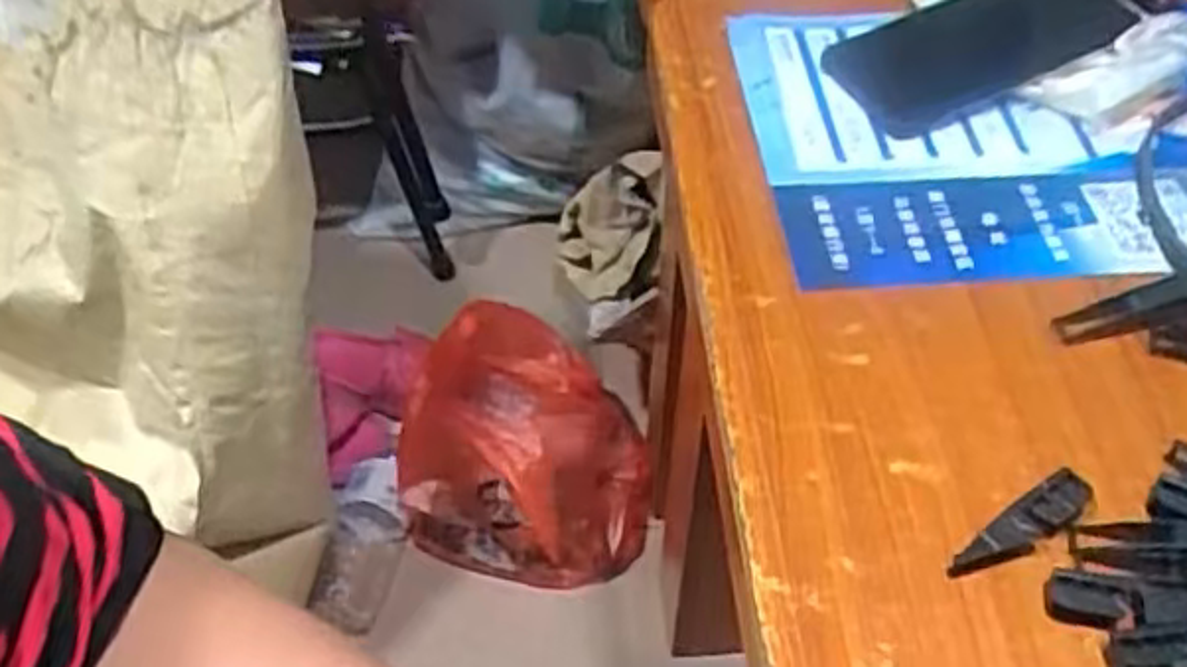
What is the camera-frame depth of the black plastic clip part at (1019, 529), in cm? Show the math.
Opposite edges: (950, 577), (1085, 480)
Real size across the line of sight ≈ 6.2 cm
Size in the image = sqrt((1085 - 950)^2 + (577 - 480)^2) = 166 px
Focal length ≈ 1180 px
Depth = focal length * real size / size in the image = 1180 * 6.2 / 166 = 44.1 cm
